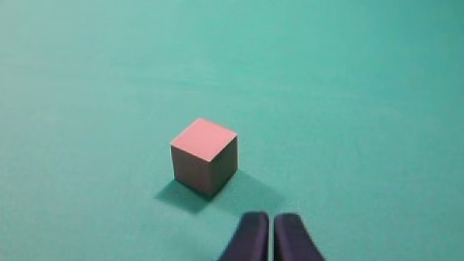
sideways offset the cube at (204, 156) vs gripper
[cm] Format: JSON Use signs: + is right. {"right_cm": -3.4}
